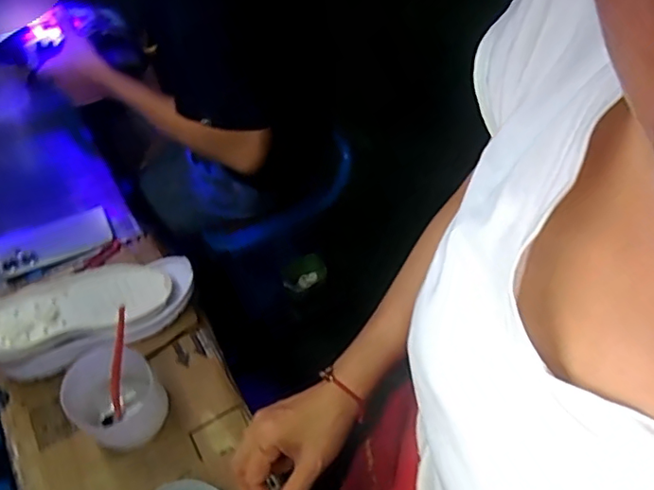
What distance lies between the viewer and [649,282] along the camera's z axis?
0.188 m

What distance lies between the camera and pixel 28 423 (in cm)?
66.9

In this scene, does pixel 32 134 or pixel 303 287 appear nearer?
pixel 32 134

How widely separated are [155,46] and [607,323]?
856mm

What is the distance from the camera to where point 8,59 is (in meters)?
0.867

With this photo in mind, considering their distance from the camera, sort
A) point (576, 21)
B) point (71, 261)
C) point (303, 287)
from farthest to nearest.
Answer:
1. point (303, 287)
2. point (71, 261)
3. point (576, 21)

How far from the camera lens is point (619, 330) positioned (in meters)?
0.196

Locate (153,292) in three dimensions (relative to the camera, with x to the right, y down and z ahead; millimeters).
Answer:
(-233, 64, 747)

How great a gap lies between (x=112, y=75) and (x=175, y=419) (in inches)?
17.53

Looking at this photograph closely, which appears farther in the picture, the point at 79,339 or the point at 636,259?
the point at 79,339

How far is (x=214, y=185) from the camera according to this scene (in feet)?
3.423

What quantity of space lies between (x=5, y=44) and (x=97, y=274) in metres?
0.395

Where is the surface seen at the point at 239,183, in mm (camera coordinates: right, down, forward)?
(-168, -119, 1071)

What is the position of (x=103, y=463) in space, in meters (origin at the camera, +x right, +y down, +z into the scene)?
(-0.257, 0.252, 0.638)

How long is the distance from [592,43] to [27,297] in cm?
67.5

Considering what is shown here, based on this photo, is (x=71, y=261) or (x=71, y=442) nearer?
(x=71, y=442)

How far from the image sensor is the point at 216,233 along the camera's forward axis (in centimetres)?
110.5

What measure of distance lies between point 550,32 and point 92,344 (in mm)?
622

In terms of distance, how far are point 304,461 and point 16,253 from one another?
0.586 m

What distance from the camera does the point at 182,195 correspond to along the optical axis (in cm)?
103.7

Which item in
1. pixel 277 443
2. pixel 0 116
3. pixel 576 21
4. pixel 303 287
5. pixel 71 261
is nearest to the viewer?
pixel 576 21

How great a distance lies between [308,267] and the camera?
129.9 centimetres

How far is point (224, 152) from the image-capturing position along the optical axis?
76.3 centimetres
